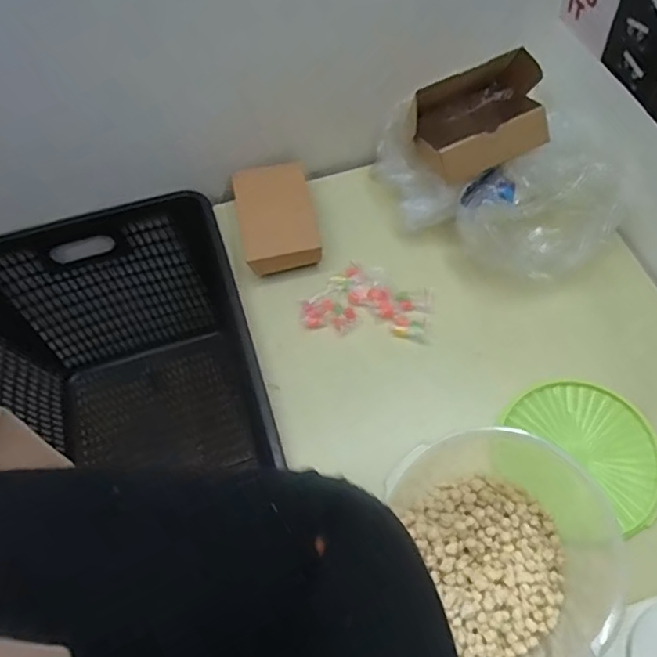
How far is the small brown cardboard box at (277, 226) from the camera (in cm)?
86.0
